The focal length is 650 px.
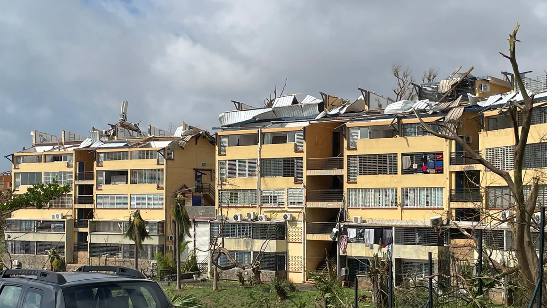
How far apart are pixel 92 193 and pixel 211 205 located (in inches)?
390

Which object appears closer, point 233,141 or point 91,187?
point 233,141

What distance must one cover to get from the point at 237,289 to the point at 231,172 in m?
8.68

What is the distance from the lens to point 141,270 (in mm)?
44594

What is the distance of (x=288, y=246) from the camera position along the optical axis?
39688mm

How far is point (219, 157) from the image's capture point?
141 ft

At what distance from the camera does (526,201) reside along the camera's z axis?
10047 mm

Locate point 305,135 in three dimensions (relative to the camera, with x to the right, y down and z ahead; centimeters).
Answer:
(193, -112, 3934)

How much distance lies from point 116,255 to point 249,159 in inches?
535

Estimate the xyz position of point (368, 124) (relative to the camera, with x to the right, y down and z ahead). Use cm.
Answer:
(545, -170, 3697)

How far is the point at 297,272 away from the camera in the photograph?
39.1m

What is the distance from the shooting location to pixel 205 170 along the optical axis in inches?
1981

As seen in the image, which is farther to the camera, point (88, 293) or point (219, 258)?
point (219, 258)

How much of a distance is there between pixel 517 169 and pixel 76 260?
148ft

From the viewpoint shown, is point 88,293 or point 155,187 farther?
point 155,187

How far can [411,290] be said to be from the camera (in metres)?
13.5

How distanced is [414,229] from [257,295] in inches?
356

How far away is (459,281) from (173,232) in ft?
102

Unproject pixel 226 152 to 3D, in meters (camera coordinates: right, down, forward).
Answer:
(-3.08, -0.12, 42.56)

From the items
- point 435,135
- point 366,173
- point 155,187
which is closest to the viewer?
point 435,135

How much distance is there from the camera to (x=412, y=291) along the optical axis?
13586 millimetres

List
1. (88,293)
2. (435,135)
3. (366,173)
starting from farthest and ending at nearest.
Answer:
1. (366,173)
2. (435,135)
3. (88,293)

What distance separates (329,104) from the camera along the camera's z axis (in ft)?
145
